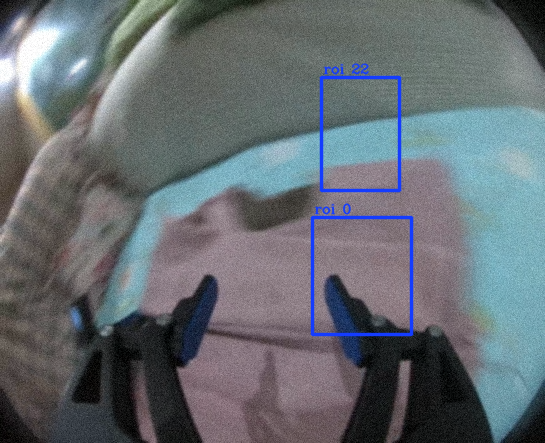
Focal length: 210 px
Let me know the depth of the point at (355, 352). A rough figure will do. ~7 centimetres
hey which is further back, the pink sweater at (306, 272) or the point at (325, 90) the point at (325, 90)
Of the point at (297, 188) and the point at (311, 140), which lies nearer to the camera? the point at (297, 188)
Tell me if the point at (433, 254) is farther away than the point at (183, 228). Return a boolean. false
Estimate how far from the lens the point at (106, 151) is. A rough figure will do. ~44 centimetres
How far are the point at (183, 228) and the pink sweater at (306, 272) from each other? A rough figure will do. ~21 centimetres
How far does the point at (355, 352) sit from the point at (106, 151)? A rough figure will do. ~69 centimetres
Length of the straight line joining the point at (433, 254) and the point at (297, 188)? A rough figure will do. ~16 centimetres
